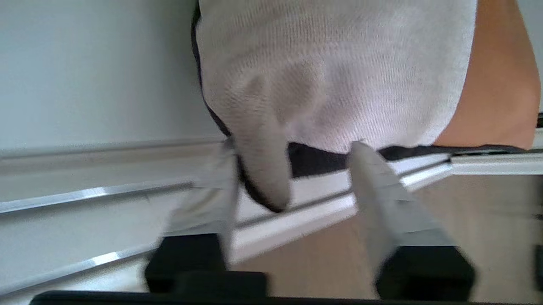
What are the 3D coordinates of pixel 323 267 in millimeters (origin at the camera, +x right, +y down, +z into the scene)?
(78, 166, 418)

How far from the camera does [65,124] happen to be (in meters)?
0.19

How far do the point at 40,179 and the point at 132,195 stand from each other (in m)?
0.06

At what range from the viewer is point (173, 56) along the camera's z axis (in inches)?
9.40

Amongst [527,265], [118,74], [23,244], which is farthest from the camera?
[527,265]

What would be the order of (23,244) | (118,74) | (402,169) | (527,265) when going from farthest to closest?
(527,265) → (402,169) → (118,74) → (23,244)

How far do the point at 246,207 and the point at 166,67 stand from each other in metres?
0.14

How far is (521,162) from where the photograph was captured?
46.5cm

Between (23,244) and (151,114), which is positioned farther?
(151,114)

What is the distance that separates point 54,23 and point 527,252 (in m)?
1.79

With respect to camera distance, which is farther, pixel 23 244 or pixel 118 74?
pixel 118 74

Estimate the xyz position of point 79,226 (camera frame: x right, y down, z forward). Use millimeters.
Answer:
(-126, 46, 182)

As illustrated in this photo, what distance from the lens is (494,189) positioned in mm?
1043

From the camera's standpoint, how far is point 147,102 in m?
0.23

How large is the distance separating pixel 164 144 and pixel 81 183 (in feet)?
0.22

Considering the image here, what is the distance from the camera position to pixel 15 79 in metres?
0.18

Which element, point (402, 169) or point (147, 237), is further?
point (402, 169)

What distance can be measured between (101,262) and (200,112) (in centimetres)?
13.9

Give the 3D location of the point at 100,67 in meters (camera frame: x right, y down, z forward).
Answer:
(-0.129, -0.068, 0.208)

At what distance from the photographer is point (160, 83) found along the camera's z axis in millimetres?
233

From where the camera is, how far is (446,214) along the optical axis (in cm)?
75.0

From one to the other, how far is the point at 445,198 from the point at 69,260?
33.27 inches

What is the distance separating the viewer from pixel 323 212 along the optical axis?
13.42 inches
